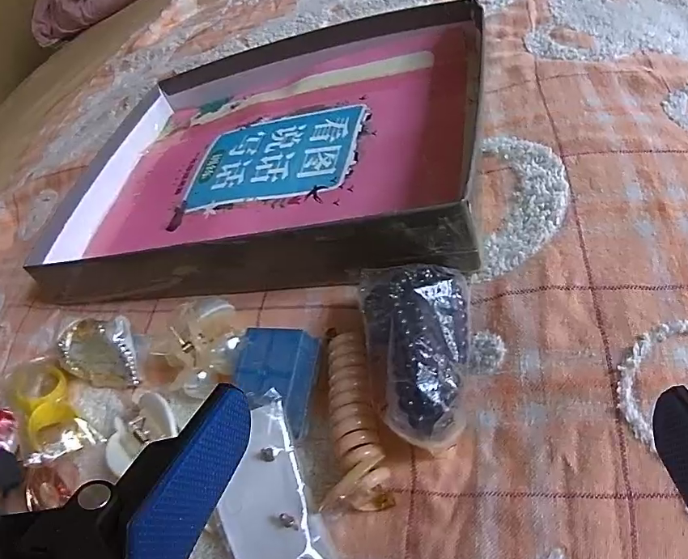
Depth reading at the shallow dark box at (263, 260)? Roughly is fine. 23 centimeters
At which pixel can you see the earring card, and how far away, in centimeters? (271, 499), 17 centimeters
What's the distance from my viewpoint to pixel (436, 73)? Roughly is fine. 32 centimeters
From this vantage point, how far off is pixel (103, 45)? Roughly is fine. 99 centimeters
